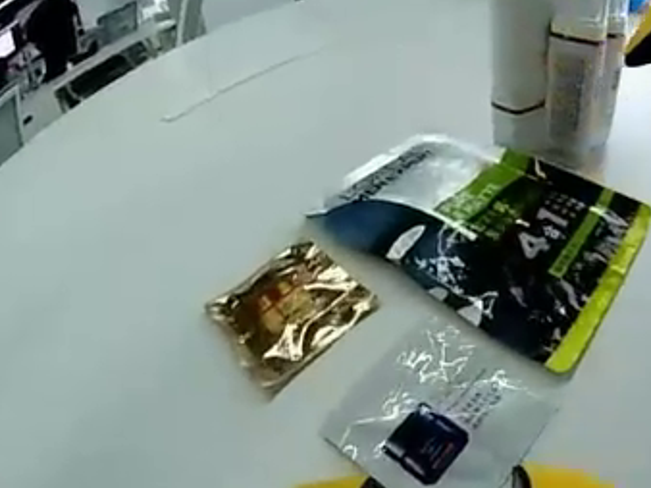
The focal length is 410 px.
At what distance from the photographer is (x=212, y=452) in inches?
5.52

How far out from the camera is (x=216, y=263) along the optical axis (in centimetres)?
22.0

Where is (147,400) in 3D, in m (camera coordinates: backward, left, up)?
(-0.166, 0.086, -0.067)

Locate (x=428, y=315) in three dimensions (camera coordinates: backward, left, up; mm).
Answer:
(-160, -41, -29)

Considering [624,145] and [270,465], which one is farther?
[624,145]

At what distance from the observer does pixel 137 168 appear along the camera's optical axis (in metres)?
0.359

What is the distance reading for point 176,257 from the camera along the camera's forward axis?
0.773 feet

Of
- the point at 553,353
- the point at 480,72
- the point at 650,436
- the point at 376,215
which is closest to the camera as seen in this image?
the point at 650,436

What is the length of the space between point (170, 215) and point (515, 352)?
0.235 metres

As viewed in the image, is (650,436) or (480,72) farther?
(480,72)

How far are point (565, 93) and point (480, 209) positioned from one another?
0.272ft

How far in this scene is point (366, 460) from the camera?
124mm

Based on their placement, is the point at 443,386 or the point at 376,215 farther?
the point at 376,215

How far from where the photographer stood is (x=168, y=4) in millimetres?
2712

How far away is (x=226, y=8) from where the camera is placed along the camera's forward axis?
2.571 meters

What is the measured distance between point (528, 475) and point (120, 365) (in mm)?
189

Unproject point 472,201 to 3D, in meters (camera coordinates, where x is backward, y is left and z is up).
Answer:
(-0.198, -0.074, 0.023)

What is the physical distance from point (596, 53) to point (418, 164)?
0.394 ft

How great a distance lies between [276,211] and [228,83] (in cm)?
31.2

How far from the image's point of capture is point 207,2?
2.457 m

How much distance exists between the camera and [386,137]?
0.905 ft

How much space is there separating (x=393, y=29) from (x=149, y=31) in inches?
94.16

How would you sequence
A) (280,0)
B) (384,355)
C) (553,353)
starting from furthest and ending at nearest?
(280,0) > (384,355) > (553,353)
